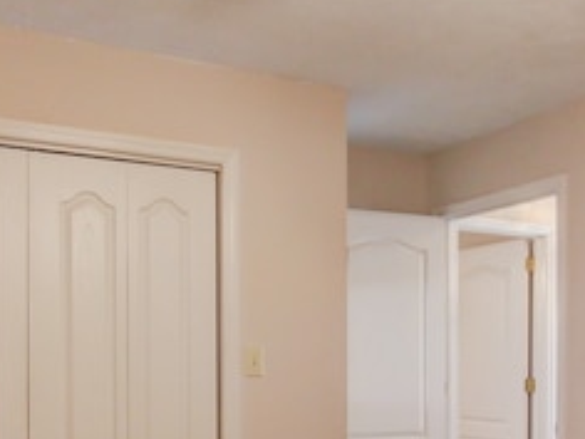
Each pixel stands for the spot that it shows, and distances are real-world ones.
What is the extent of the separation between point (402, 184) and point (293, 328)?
5.28 ft

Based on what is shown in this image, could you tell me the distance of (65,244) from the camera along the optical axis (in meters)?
2.92

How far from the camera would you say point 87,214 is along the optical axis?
9.77 feet

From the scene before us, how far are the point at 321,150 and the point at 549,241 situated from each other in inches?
92.2

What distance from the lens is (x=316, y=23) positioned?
115 inches

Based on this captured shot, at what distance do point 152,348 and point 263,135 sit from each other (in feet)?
3.29

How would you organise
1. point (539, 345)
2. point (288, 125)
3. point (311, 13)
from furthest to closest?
1. point (539, 345)
2. point (288, 125)
3. point (311, 13)

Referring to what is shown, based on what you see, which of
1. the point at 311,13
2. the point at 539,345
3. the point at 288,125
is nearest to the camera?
the point at 311,13

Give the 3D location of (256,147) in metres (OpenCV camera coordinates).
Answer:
(-0.16, -0.28, 3.37)

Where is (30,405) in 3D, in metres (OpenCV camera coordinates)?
(-0.94, 0.67, 2.75)

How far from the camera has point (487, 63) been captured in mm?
3332

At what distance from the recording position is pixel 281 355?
10.8 ft

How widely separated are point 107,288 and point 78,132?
583 mm

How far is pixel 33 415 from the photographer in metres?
2.75

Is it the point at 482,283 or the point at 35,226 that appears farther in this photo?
the point at 482,283

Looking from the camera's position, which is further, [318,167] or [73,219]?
[318,167]

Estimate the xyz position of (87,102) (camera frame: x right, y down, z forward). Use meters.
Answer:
(-0.77, -0.42, 3.01)

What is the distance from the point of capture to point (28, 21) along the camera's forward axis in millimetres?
2842

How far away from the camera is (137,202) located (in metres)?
3.09

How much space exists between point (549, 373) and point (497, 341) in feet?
1.27

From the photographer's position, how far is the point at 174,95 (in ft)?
10.5

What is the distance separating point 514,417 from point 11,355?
138 inches

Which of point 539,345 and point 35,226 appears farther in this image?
point 539,345
